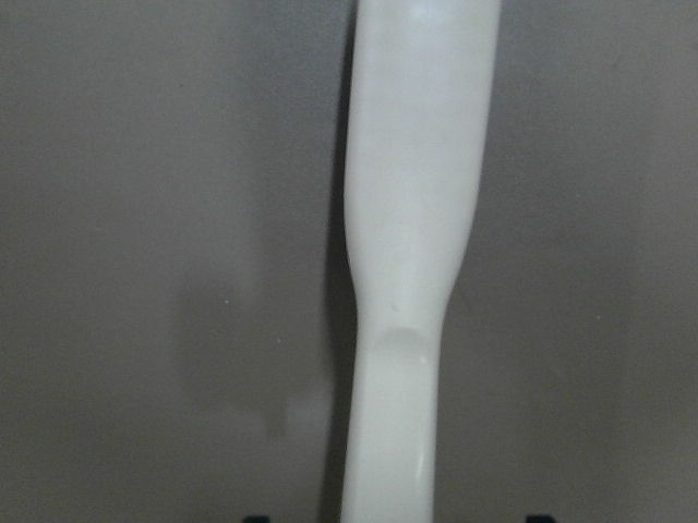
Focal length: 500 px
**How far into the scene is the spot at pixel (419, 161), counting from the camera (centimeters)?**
~14.6 centimeters

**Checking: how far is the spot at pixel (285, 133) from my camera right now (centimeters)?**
~19.8 centimeters

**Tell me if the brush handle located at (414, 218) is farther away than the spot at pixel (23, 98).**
nope

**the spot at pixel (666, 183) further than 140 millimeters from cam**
yep

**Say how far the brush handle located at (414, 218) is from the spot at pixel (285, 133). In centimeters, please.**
~7.7 centimeters

